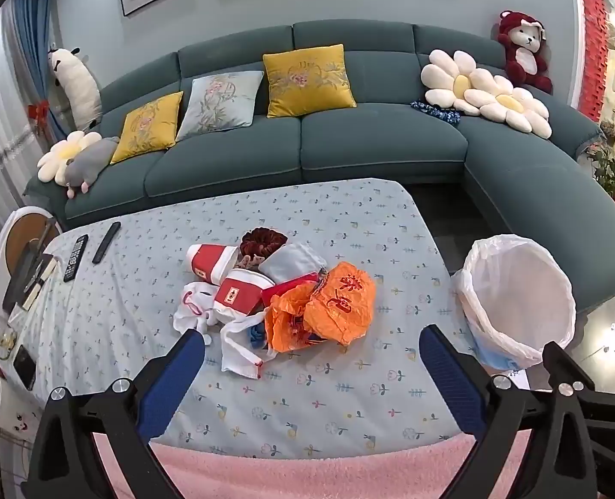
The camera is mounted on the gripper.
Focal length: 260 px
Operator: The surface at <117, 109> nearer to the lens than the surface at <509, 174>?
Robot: no
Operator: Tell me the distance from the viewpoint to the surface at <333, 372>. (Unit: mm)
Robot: roughly 324 millimeters
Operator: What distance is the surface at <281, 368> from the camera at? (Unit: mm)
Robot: roughly 335 millimeters
